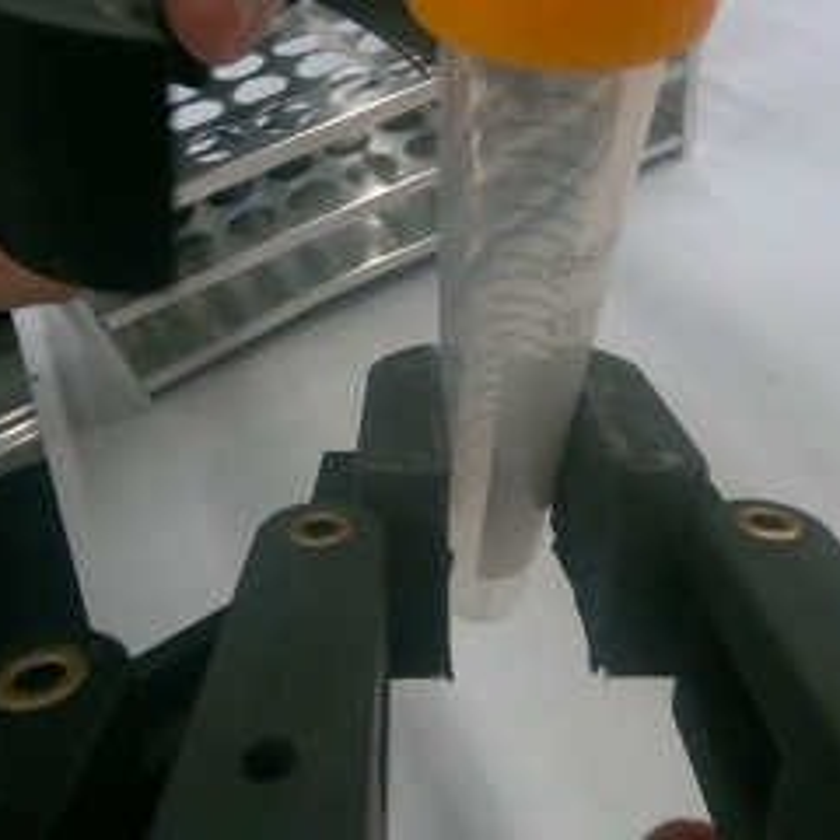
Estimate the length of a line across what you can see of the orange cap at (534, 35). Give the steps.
True span ≈ 1.9 cm
Endpoints: (439, 35), (701, 35)
Span in the image = 701 - 439 = 262 px
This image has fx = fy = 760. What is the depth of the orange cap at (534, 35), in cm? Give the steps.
Depth = focal length * true span / span in the image = 760 * 1.9 / 262 = 5.5 cm
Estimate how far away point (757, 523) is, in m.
0.074
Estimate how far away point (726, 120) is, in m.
0.328
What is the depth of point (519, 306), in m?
0.072
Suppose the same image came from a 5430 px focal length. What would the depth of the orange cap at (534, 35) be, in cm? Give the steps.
Depth = focal length * true span / span in the image = 5430 * 1.9 / 262 = 39.4 cm
